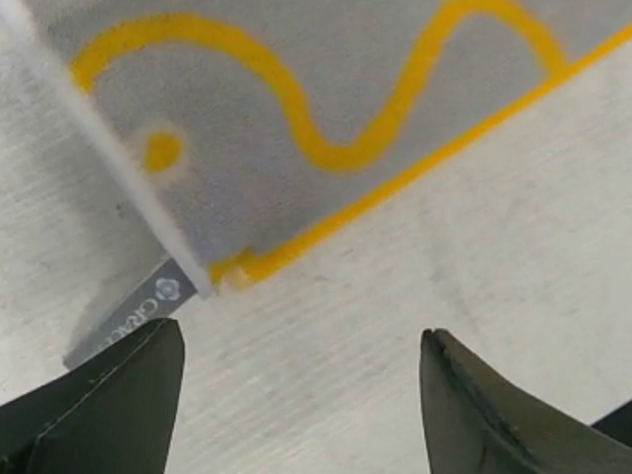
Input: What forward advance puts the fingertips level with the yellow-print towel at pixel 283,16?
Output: Looks like 109 millimeters.
